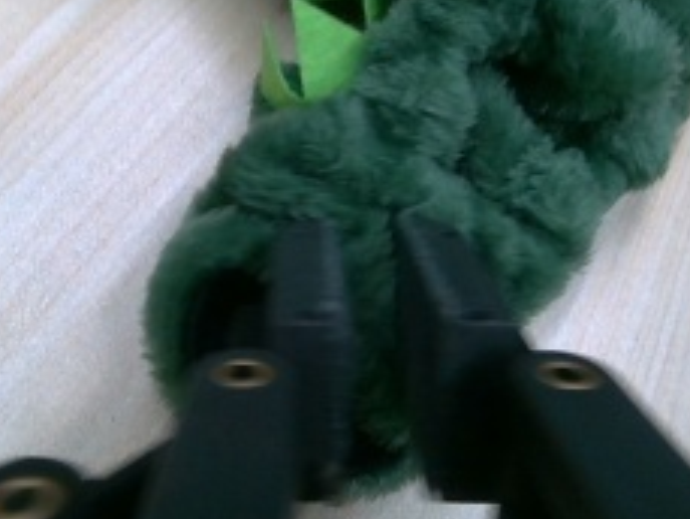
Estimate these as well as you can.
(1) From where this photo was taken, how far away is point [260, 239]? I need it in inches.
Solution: Its depth is about 3.7 inches.
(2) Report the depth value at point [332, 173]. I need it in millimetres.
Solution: About 96 millimetres from the camera.
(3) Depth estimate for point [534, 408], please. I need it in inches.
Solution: The depth is 2.6 inches.
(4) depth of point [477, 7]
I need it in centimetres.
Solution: That's 10.2 centimetres.
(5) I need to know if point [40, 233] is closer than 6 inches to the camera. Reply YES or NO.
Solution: YES.
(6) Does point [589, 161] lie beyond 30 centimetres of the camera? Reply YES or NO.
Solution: NO.
